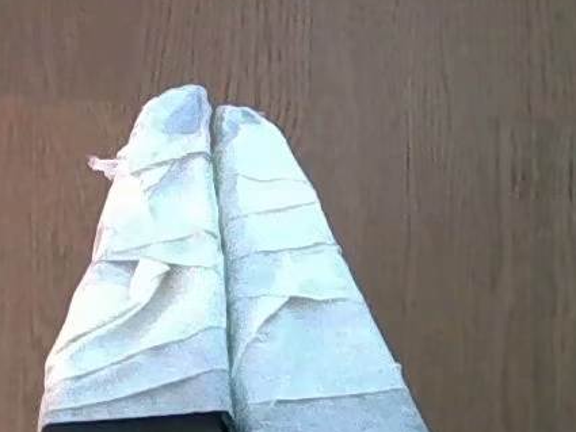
[INFO] depth reading for the spot at (76, 156): 618 mm
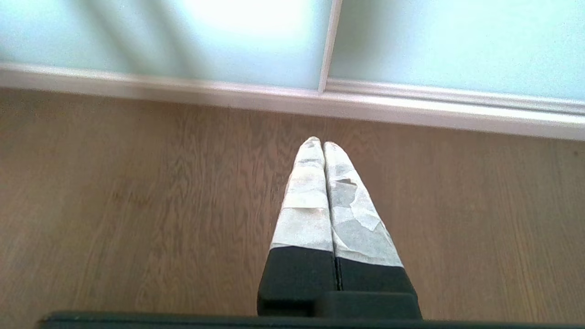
[INFO] depth reading for the spot at (216, 180): 703 mm
